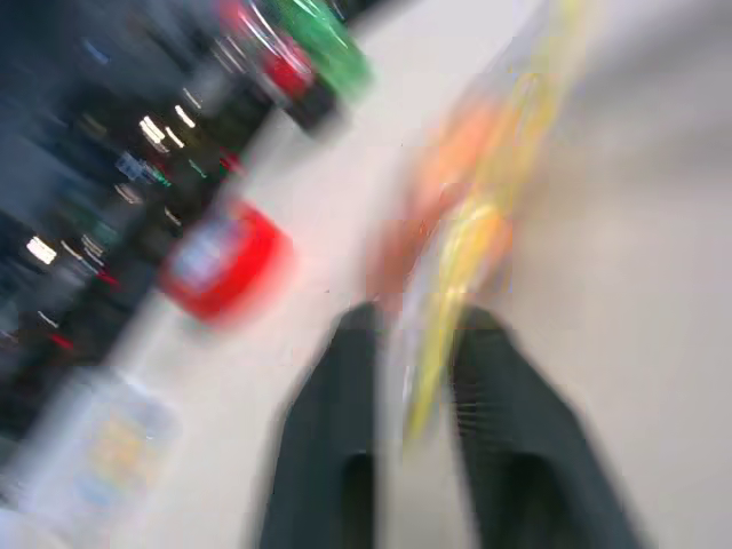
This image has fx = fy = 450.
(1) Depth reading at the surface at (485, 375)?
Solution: 7.2cm
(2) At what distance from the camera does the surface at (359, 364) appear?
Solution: 7.3cm
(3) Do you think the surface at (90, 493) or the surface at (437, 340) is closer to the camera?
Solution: the surface at (437, 340)
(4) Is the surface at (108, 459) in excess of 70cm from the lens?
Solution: nope
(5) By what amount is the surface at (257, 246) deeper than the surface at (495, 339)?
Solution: 29.9cm
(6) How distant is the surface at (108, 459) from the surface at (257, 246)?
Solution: 21.0cm
